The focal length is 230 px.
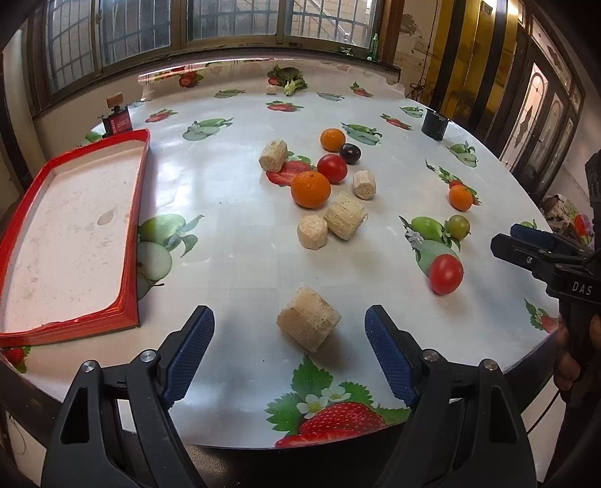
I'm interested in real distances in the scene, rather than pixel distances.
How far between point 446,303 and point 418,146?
1.087 feet

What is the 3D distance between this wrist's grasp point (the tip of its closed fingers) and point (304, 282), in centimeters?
3.7

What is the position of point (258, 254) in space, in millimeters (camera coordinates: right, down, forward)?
(-23, 6, 177)

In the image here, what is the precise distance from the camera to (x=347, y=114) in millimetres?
420

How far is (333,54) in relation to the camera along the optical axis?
1.00 meters

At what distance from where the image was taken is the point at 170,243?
0.18m

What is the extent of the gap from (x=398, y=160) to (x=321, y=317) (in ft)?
0.95

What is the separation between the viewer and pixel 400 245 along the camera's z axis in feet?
0.64

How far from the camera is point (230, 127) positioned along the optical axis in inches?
13.02

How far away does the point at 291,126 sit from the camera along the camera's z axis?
1.127 ft

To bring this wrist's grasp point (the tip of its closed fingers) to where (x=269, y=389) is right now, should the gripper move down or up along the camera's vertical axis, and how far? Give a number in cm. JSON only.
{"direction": "down", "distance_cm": 4.7}

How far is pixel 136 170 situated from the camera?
241 mm

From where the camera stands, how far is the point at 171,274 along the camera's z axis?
0.518 ft

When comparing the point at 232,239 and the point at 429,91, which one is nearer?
the point at 232,239

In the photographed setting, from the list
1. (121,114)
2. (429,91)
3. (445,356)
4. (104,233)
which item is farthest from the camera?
(429,91)

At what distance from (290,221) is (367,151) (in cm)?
19.7

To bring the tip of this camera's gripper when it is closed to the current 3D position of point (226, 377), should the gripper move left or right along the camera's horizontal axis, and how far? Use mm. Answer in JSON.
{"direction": "left", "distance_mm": 36}

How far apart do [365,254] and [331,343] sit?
0.08 m

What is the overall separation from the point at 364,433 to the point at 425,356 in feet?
0.18

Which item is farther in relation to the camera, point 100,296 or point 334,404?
point 100,296

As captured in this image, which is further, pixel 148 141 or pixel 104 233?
pixel 148 141

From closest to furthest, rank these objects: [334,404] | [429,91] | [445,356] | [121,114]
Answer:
[334,404]
[445,356]
[121,114]
[429,91]

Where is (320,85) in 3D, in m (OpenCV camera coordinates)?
(0.099, -0.495, 0.582)

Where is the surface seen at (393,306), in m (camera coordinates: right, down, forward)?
(0.078, 0.045, 0.155)

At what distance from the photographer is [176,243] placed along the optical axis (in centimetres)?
17.7

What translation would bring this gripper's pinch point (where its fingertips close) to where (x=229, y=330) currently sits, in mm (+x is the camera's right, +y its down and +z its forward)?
(-37, 18, 6)

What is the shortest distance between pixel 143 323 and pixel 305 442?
0.13m
